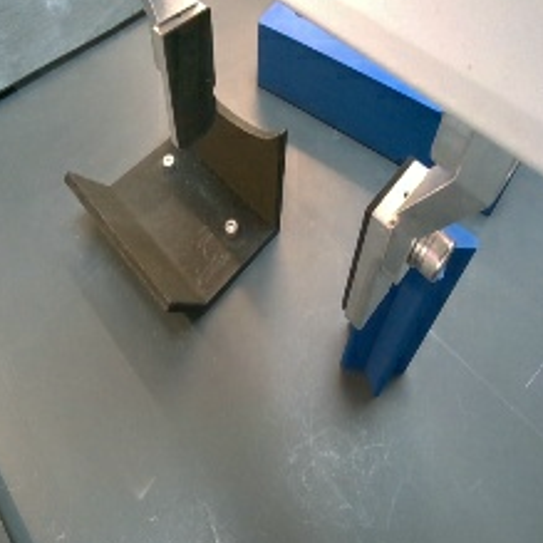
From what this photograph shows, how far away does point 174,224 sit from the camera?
0.294m

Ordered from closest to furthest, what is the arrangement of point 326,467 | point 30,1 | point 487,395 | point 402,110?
point 326,467, point 487,395, point 402,110, point 30,1

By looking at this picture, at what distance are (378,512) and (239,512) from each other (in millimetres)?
79

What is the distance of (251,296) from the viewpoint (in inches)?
10.93

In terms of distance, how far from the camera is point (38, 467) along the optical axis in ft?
0.719

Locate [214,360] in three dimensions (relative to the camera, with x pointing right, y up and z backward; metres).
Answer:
(-0.038, -0.044, -0.255)

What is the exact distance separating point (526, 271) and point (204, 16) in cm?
27.6

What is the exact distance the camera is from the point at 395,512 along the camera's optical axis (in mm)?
221

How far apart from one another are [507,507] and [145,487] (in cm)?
20.8

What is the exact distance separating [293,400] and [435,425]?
0.088 m

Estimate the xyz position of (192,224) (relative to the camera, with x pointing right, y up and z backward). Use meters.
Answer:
(-0.061, 0.027, -0.295)

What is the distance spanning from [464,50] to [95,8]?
17.36 inches

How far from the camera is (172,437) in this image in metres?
0.231

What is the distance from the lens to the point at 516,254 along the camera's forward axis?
307 mm

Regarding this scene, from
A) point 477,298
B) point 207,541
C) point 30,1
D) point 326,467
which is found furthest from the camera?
point 30,1

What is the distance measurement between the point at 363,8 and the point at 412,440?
0.213m

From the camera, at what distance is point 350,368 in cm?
25.6

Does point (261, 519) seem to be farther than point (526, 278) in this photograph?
No

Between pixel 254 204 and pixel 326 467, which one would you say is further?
pixel 254 204

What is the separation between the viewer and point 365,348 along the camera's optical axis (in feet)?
0.794

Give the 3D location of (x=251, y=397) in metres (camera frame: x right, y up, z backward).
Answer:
(-0.013, -0.060, -0.245)

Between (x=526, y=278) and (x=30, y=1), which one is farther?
(x=30, y=1)

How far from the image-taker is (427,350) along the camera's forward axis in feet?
0.874
